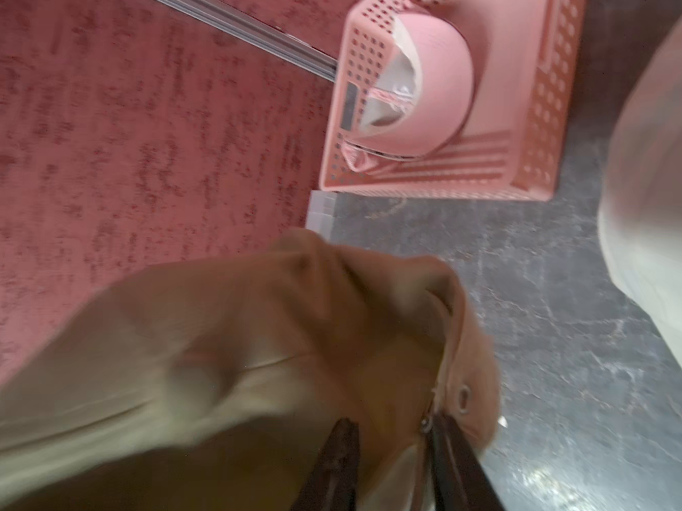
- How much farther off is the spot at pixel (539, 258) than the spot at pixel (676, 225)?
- 0.159 m
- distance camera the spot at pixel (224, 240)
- 0.748 m
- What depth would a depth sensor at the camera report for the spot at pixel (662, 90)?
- 0.138 m
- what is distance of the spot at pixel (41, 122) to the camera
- 0.606 m
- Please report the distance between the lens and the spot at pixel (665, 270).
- 0.148 m
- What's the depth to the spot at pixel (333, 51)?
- 0.750 m
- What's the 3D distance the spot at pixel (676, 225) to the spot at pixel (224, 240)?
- 0.725 m
